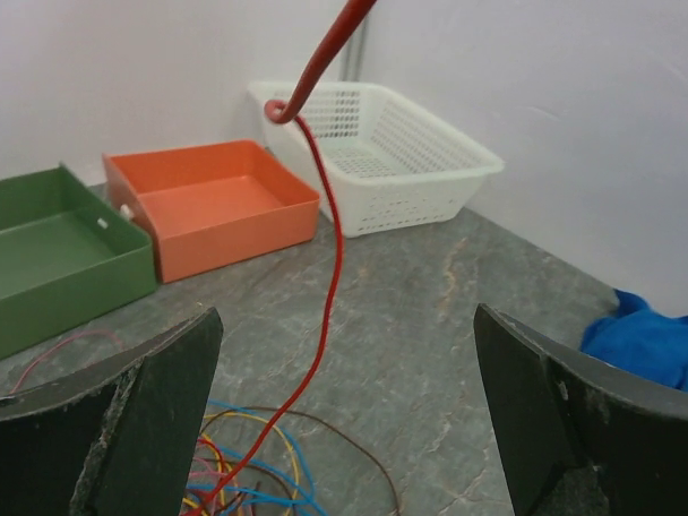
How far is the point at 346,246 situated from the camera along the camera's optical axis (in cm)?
56.5

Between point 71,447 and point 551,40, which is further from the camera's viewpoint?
point 551,40

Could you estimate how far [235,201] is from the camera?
1.970ft

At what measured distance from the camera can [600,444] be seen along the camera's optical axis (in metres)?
0.074

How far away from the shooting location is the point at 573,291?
566 millimetres

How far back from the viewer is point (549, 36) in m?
0.587

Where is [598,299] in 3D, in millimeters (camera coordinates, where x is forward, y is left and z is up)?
(561, -328, -53)

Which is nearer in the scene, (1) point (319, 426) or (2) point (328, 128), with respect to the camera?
(1) point (319, 426)

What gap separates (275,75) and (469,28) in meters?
0.311

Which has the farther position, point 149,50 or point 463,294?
point 149,50

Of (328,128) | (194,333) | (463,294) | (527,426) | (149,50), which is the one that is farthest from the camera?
(328,128)

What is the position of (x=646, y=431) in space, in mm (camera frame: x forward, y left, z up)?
(62, -44, -25)

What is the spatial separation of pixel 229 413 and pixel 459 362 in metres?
0.223

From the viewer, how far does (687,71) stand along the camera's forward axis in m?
0.498

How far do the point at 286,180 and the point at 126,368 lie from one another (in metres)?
0.509

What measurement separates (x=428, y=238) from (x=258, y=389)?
333 mm

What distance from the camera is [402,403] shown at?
38.6cm

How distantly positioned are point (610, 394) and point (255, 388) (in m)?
0.335

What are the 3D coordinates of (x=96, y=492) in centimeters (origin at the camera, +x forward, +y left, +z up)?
(7.7, 4.4, -4.1)

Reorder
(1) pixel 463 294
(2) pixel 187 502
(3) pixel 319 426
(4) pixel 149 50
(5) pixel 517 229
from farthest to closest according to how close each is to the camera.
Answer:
(5) pixel 517 229
(4) pixel 149 50
(1) pixel 463 294
(3) pixel 319 426
(2) pixel 187 502

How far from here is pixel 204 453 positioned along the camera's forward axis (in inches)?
12.72

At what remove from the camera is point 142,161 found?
0.554m

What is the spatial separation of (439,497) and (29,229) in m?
0.494
